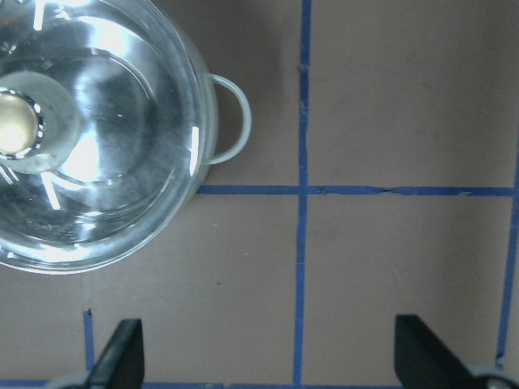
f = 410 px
Ignoring sideways offset, the pot at x=48, y=194 is ahead of the fingertips along the gripper's axis by 22.3 cm.
The horizontal offset in the image from the tool tip to the pot at x=48, y=194 is 18.4 cm left.
The gripper, to aim squarely at the pot at x=48, y=194, must move in the image up.
